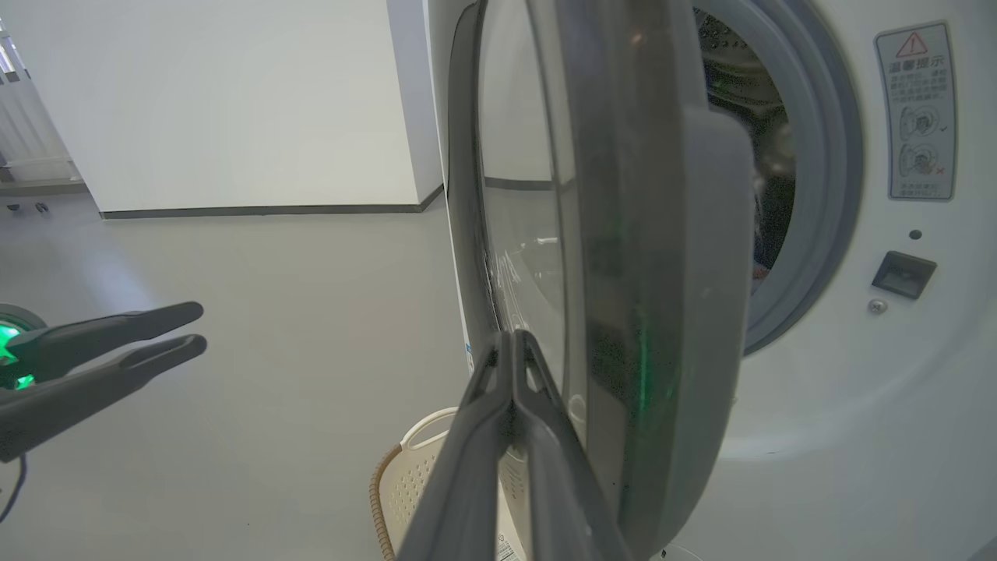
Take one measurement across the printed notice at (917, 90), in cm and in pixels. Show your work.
True size: about 7.3 cm
Edge pixels: (912, 28), (927, 200)
Size in pixels = sqrt((927 - 912)^2 + (200 - 28)^2) = 173 px
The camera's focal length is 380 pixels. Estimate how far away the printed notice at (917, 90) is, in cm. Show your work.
Depth = focal length * true size / size in pixels = 380 * 7.3 / 173 = 16.0 cm
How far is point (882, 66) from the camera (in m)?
0.159
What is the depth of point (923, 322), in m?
0.172
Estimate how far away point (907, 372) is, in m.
0.179
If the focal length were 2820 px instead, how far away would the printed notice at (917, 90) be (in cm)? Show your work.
Depth = focal length * true size / size in pixels = 2820 * 7.3 / 173 = 119.0 cm
